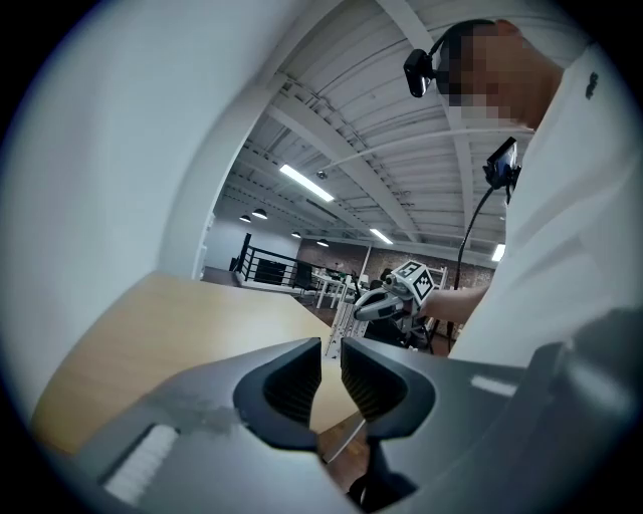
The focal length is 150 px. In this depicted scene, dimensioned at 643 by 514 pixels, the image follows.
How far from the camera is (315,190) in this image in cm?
276.7

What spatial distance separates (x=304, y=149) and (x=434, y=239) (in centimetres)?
440.7

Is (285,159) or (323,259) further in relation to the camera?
(323,259)

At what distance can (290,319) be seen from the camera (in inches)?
31.94

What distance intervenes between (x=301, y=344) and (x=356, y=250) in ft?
15.694

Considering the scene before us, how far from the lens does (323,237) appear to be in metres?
5.040

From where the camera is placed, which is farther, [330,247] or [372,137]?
[330,247]

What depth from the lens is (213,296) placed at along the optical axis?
2.371 feet

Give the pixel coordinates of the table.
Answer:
(170,322)

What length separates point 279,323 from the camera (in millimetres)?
722

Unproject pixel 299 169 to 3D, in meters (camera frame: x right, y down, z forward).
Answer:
(-0.571, -2.082, 3.098)

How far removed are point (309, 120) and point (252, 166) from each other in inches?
83.56

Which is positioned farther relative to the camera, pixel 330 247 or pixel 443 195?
pixel 330 247

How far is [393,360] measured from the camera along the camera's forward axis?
2.63 inches

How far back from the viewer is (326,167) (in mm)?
2306

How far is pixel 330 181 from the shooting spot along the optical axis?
328.1 centimetres

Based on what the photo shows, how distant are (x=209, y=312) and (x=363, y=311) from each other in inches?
25.86

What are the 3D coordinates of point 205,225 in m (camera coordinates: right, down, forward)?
(-0.956, -0.286, 1.014)
